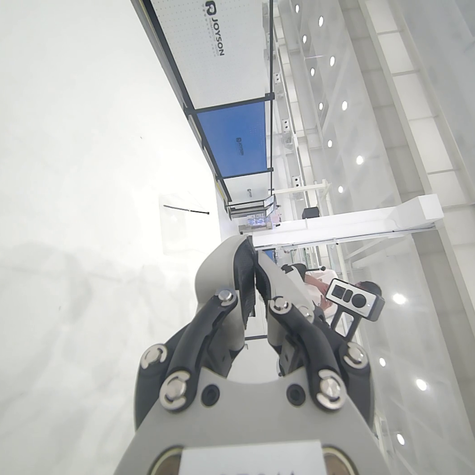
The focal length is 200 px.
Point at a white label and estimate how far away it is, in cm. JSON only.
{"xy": [287, 457], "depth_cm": 4.8}
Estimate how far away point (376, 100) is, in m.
3.726
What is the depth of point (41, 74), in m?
0.143
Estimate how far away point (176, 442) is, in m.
0.053
